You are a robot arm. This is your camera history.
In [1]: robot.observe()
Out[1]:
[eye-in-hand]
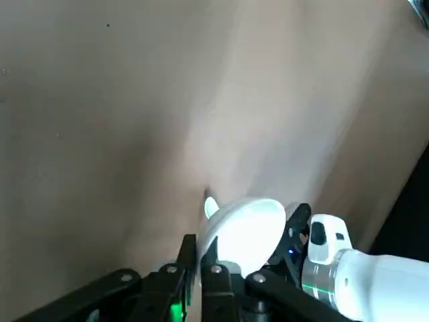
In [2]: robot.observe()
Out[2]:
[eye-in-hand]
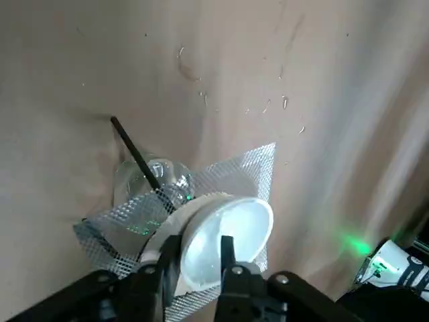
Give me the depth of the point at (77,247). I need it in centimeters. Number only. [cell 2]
27.0
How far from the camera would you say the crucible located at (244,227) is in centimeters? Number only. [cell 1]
16.8
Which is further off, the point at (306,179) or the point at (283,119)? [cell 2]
point at (306,179)
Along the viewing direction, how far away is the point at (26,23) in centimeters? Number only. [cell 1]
26.6
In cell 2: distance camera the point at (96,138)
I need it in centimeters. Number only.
23.4
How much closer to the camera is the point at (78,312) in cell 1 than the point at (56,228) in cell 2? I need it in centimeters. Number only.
16.2
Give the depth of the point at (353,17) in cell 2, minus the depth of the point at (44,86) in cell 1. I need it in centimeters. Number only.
6.9
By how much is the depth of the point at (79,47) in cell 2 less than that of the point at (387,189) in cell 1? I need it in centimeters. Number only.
93.7
